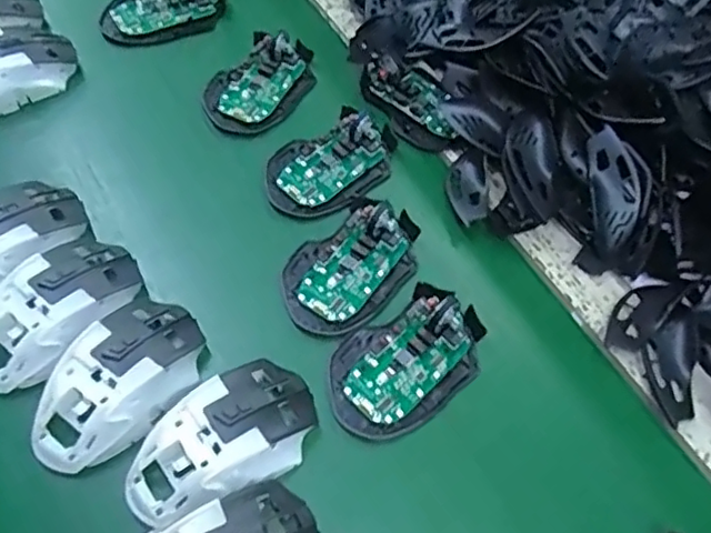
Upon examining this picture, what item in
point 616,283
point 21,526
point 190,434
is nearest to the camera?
point 190,434

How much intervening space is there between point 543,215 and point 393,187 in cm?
11.6

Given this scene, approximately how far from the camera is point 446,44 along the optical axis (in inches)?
21.88

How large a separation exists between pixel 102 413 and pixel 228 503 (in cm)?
9.1

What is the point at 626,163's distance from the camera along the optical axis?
0.478 metres

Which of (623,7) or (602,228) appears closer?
(602,228)

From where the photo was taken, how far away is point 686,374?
43.8 centimetres

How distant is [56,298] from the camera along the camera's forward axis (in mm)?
404

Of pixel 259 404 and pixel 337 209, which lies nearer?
pixel 259 404

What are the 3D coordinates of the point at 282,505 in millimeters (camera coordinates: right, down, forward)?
(-40, 133, 363)

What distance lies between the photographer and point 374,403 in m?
0.411

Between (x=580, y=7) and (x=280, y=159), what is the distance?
269 millimetres

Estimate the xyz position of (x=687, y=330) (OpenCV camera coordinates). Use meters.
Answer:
(0.228, 0.044, 0.449)

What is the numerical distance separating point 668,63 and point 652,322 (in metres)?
0.208

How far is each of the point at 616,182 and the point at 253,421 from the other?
1.024 ft

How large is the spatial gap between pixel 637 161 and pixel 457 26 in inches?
7.83

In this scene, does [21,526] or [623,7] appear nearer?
[21,526]

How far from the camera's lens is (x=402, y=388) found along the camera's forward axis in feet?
1.369

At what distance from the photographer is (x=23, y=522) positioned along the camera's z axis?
1.417ft

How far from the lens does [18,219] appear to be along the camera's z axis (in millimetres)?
436

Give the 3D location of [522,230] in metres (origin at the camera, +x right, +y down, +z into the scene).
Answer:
(0.128, -0.028, 0.498)

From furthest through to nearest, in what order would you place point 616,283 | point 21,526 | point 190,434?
1. point 616,283
2. point 21,526
3. point 190,434

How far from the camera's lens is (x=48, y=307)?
0.401m
